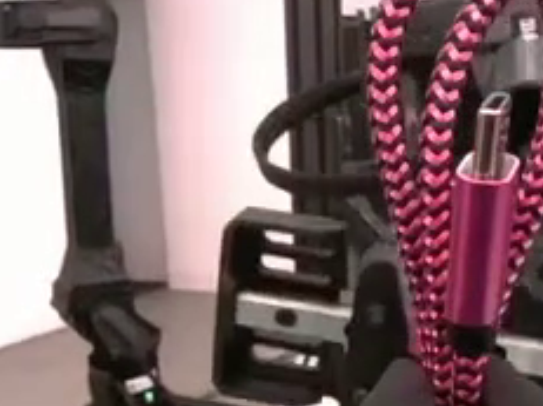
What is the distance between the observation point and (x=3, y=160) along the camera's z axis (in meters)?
4.073

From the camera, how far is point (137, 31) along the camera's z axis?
4650 mm

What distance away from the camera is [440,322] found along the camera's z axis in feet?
0.297

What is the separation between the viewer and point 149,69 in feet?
15.232

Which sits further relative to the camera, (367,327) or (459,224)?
(367,327)

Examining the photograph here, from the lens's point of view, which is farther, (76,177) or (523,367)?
(76,177)

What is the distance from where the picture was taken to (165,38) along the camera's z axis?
458.8 cm

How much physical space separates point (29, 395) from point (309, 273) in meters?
3.548

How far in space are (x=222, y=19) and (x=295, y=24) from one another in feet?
12.992

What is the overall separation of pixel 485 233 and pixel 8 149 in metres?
4.211

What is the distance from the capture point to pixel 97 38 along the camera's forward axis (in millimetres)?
736

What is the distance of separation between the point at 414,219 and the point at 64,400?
3.529 m

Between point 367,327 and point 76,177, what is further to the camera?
point 76,177

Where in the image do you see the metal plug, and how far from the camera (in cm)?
(485,207), 8.5 cm

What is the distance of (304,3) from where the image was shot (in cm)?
59.3

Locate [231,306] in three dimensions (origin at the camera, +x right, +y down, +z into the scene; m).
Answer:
(-0.011, 0.031, 0.229)

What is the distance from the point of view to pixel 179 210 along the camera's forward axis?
15.204 ft

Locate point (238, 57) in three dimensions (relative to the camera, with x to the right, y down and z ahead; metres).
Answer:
(-0.160, -0.803, 4.431)
